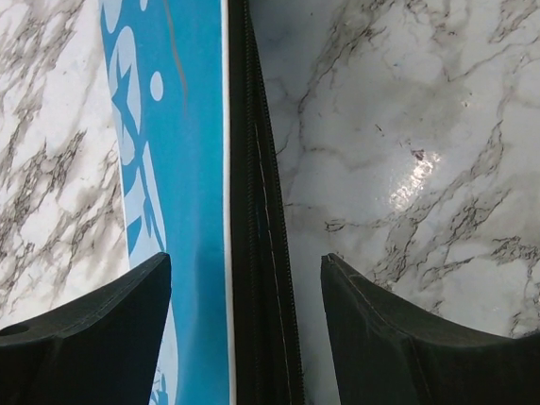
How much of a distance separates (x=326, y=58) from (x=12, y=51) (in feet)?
1.272

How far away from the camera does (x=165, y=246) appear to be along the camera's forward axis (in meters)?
0.203

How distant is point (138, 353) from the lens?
10.7cm

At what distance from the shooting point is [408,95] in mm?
244

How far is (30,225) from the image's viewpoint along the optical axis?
0.363 meters

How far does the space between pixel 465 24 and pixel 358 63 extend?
0.069 meters

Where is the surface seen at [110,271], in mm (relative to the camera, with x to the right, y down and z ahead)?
(-137, 59, 312)

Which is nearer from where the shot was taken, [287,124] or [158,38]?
[158,38]

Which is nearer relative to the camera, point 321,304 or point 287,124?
point 321,304

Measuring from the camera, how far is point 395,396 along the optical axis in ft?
0.227

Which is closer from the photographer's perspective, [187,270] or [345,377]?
[345,377]

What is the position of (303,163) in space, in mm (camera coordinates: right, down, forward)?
(23, -27, 263)

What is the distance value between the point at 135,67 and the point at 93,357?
0.204 metres

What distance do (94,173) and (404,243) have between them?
0.904 feet

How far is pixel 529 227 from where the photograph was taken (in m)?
0.204

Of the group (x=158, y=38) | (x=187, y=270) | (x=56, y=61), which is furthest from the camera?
(x=56, y=61)

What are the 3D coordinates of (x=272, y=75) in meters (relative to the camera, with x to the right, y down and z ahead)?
(0.002, -0.097, 0.286)

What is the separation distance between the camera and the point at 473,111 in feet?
0.744

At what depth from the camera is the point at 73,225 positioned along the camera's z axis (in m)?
0.339

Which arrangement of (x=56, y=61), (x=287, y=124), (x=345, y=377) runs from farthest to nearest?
(x=56, y=61) → (x=287, y=124) → (x=345, y=377)

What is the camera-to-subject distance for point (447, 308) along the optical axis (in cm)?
21.1

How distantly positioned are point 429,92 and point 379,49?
48mm

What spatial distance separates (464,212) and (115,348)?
20.2 cm
